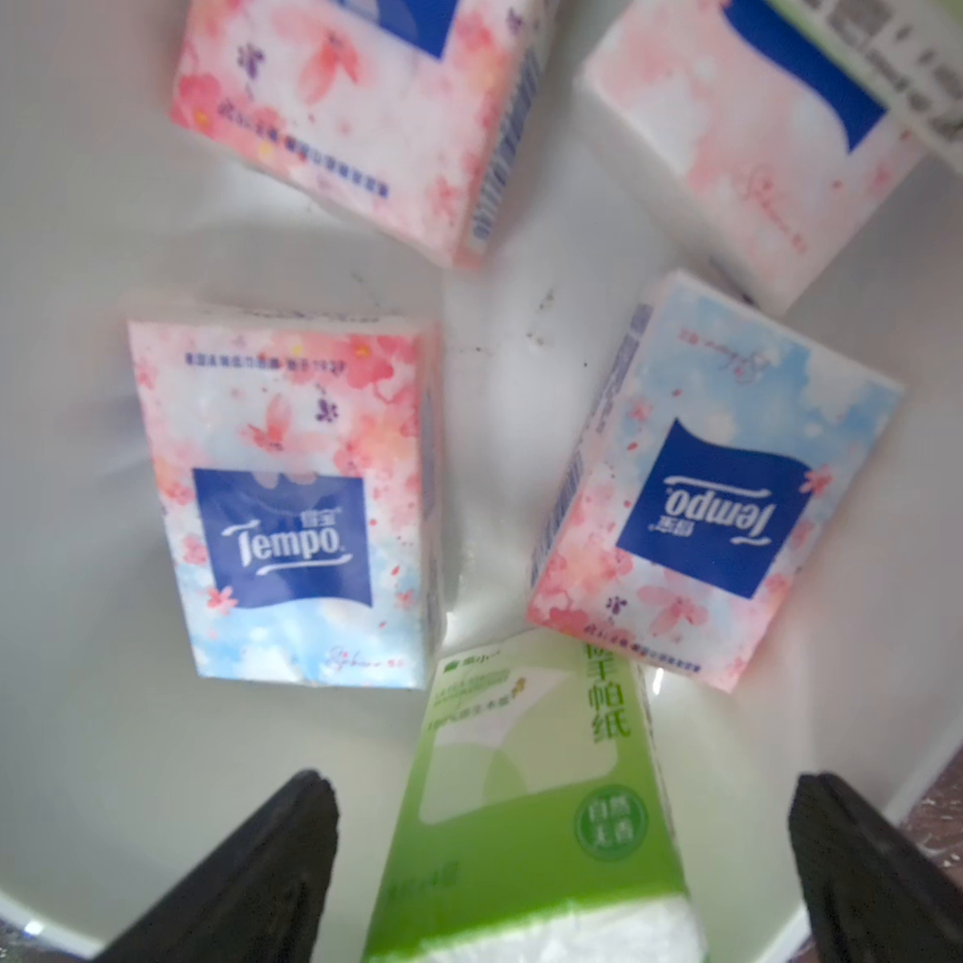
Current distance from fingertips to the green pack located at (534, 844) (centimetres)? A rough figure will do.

~1cm

